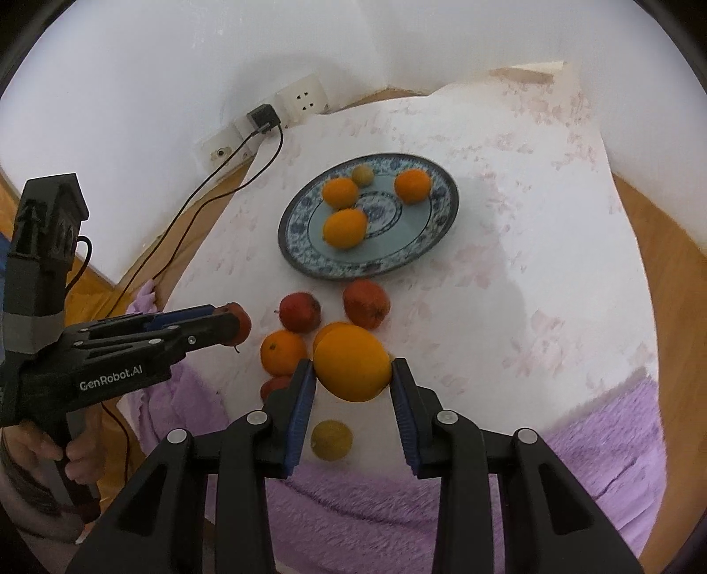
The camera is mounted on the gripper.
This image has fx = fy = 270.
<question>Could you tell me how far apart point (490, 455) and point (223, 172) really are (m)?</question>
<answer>~0.553 m.</answer>
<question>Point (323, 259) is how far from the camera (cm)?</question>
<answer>~23.8 cm.</answer>
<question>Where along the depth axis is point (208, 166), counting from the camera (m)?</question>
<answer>~0.415 m.</answer>
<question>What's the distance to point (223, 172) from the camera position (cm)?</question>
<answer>~43.7 cm.</answer>
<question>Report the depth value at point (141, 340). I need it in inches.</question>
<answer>~4.1 in.</answer>
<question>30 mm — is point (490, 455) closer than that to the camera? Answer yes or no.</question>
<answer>No.</answer>
